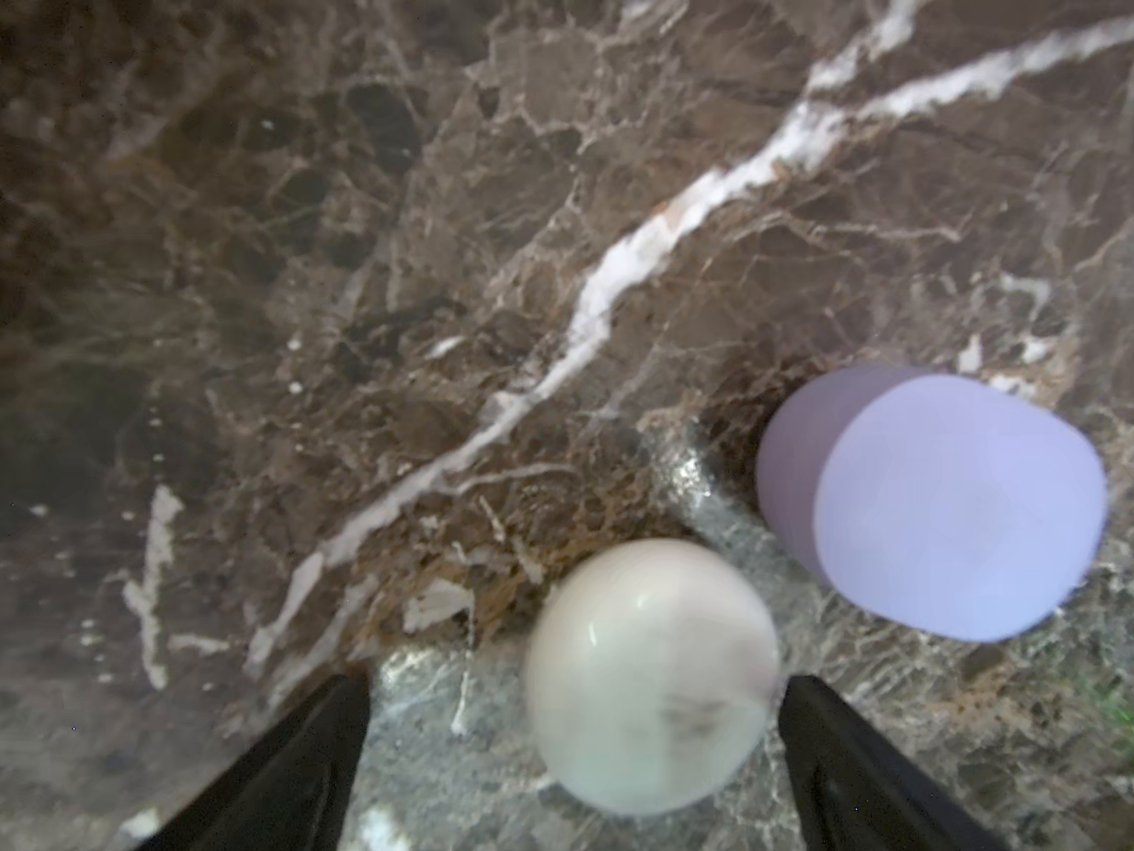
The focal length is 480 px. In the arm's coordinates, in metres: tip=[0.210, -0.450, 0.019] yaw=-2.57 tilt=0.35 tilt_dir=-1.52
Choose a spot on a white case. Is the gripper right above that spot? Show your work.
White case: at (648, 675)
Where the gripper would land: (572, 699)
Error right in the picture ≈ 0.010 m
Error up in the picture ≈ 0.012 m
Picture right, in the arm's axes = (cos(yaw), sin(yaw)) = (cos(-2.57), sin(-2.57)) = (-0.841, -0.541)
Picture up, in the arm's axes = (-sin(yaw), cos(yaw)) = (0.541, -0.841)
Move = error right × picture right + error up × picture up = 0.010 × (-0.841, -0.541) + 0.012 × (0.541, -0.841) = (-0.002, -0.016) m
Target = tip + move = (0.210, -0.450) + (-0.002, -0.016) = (0.208, -0.466) m
Length of the move = √((-0.002)² + (-0.016)²) = 0.016 m
Lined up (within 0.02 m)? 0.016 < 0.02, so yes
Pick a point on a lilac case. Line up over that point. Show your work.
Lilac case: at (933, 505)
Where the gripper would land: (572, 699)
Error right in the picture ≈ 0.057 m
Error up in the picture ≈ 0.041 m
Picture right, in the arm's axes = (cos(yaw), sin(yaw)) = (cos(-2.57), sin(-2.57)) = (-0.841, -0.541)
Picture up, in the arm's axes = (-sin(yaw), cos(yaw)) = (0.541, -0.841)
Move = error right × picture right + error up × picture up = 0.057 × (-0.841, -0.541) + 0.041 × (0.541, -0.841) = (-0.026, -0.065) m
Target = tip + move = (0.210, -0.450) + (-0.026, -0.065) = (0.184, -0.515) m
Length of the move = √((-0.026)² + (-0.065)²) = 0.070 m
Lined up to begin with (within 0.02 m)? 0.070 ≥ 0.02, so no
